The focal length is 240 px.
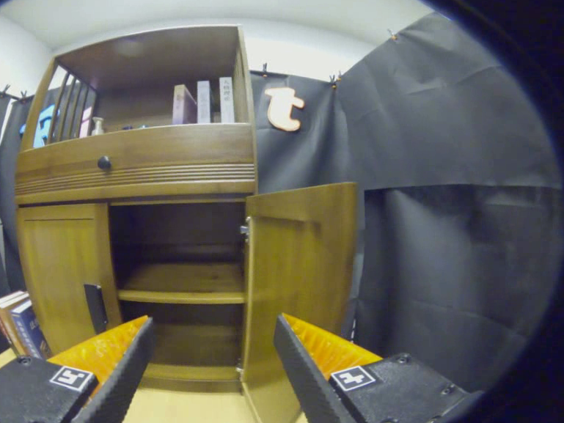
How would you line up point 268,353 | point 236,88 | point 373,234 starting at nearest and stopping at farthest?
1. point 268,353
2. point 236,88
3. point 373,234

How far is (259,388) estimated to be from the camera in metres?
0.321

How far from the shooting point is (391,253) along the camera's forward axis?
2.894 ft

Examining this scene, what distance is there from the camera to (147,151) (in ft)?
1.221

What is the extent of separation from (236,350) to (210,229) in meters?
0.458

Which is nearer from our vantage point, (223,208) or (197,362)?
(197,362)

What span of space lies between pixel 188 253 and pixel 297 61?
1.321 metres

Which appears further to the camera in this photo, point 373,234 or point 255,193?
point 373,234

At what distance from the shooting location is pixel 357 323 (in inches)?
41.59

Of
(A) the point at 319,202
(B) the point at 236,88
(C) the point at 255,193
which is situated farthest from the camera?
(B) the point at 236,88

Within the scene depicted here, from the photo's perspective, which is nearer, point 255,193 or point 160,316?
point 255,193

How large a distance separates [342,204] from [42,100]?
76.8 centimetres

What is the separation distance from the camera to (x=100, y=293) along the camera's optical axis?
0.330m

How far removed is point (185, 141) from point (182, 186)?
0.099 metres

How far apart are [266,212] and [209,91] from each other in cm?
55.8

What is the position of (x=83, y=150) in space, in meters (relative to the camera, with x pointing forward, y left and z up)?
(0.332, 0.384, 0.156)

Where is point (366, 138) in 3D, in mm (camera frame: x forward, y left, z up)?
(1000, -413, 381)

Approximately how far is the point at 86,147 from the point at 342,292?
20.14 inches

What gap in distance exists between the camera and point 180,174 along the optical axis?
388mm

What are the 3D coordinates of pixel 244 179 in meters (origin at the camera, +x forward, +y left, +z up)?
(0.420, 0.066, 0.067)

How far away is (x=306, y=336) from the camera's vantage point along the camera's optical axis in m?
0.118

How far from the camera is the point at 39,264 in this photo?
0.293m

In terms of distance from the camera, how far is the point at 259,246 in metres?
0.361
